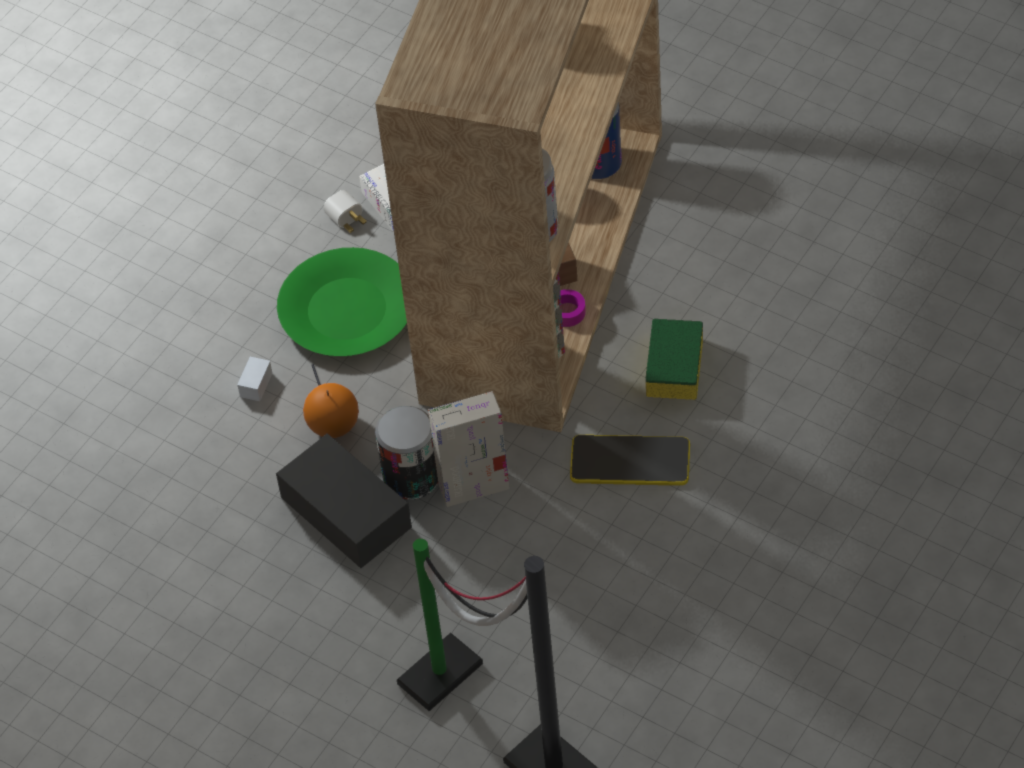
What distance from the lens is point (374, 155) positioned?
4085 mm

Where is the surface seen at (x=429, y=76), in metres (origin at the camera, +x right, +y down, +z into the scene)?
(-0.095, -0.355, 3.377)

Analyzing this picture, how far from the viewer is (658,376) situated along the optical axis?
377.7cm

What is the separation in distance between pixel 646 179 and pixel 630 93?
12.1 cm

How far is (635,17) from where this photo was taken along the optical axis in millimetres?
3805

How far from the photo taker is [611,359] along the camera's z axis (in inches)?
151.42

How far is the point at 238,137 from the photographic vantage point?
162.25 inches

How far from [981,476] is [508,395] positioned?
609 millimetres

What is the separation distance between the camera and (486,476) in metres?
3.69

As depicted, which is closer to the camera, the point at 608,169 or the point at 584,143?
the point at 584,143

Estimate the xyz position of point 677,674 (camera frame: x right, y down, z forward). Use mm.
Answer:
(201, 353, 3552)

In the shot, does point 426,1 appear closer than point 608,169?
Yes

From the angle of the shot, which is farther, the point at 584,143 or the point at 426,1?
the point at 584,143

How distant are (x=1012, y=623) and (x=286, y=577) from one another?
901 mm

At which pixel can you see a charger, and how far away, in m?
(344, 210), 3.986 m

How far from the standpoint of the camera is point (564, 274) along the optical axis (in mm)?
3892

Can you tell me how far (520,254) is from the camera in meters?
3.50

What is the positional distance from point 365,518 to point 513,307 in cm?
32.5
